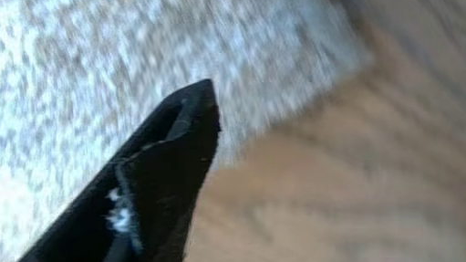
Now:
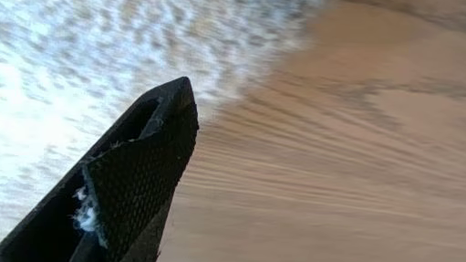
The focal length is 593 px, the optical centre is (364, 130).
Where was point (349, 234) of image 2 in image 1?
out of view
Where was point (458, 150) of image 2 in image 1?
out of view
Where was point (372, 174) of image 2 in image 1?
out of view
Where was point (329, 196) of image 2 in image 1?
out of view
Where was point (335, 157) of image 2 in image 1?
out of view
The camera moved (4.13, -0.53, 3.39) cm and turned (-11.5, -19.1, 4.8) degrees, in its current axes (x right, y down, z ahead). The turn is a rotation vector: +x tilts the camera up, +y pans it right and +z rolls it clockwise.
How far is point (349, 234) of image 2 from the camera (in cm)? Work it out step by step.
Same point in image 1: out of view, so can't triangulate
Depth ≈ 39.4 cm
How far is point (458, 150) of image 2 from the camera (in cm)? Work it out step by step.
Same point in image 1: out of view, so can't triangulate
Depth ≈ 29.2 cm
